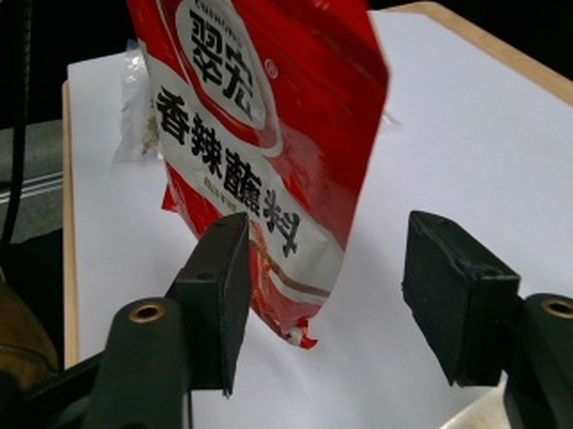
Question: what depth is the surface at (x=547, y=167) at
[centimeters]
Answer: 35.1 cm

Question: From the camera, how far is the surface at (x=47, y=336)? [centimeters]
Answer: 34.8 cm

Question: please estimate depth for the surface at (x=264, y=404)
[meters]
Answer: 0.229 m

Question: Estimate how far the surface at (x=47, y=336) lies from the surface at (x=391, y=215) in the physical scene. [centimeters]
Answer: 31.9 cm

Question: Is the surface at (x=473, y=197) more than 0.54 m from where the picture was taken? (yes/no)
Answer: No

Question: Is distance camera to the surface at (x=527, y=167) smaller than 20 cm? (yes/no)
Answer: No

